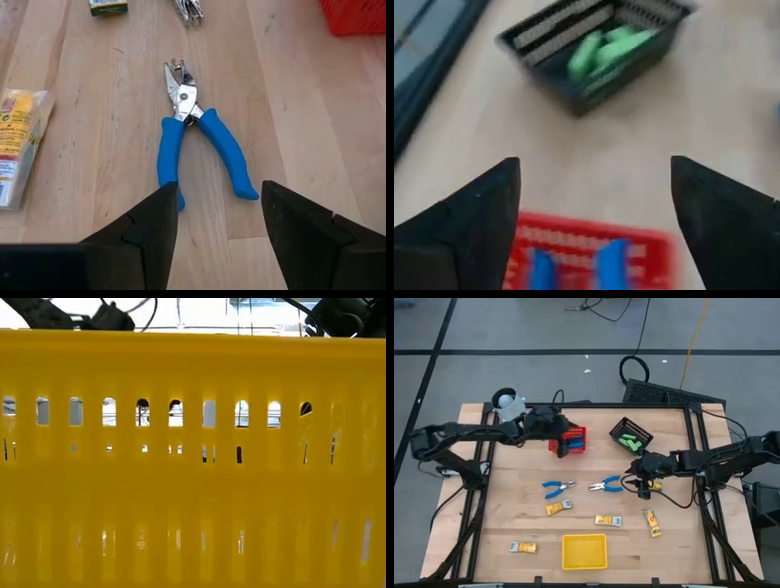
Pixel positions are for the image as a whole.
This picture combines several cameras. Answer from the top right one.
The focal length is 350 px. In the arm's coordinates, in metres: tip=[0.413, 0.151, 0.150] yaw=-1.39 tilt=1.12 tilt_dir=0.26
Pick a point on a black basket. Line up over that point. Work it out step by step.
Black basket: pixel (537, 24)
Where the gripper would land: (609, 264)
Gap right in the image ~ -0.048 m
Gap up in the image ~ 0.229 m
Image right, in the arm's axes = (cos(yaw), sin(yaw)) = (cos(-1.39), sin(-1.39)) = (0.180, -0.984)
Image up, in the arm's axes = (-sin(yaw), cos(yaw)) = (0.984, 0.180)
Move = gap right * image right + gap up * image up = -0.048 * (0.180, -0.984) + 0.229 * (0.984, 0.180) = (0.217, 0.088) m
New position = tip + move = (0.413, 0.151) + (0.217, 0.088) = (0.630, 0.239) m
Length of the move = sqrt(0.217**2 + 0.088**2) = 0.234 m
Lined up to begin with (within 0.02 m)? 0.234 >= 0.02, so no
